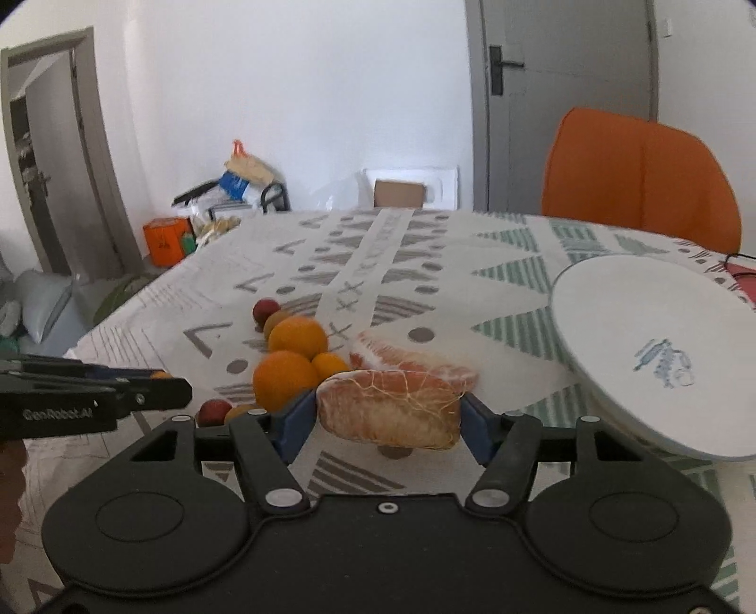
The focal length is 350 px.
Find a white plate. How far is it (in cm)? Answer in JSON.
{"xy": [662, 344], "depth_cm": 20.7}
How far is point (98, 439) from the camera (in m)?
0.176
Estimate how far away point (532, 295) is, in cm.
27.4
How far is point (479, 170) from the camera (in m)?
1.498
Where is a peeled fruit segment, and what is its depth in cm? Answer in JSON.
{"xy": [384, 408], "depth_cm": 13.0}
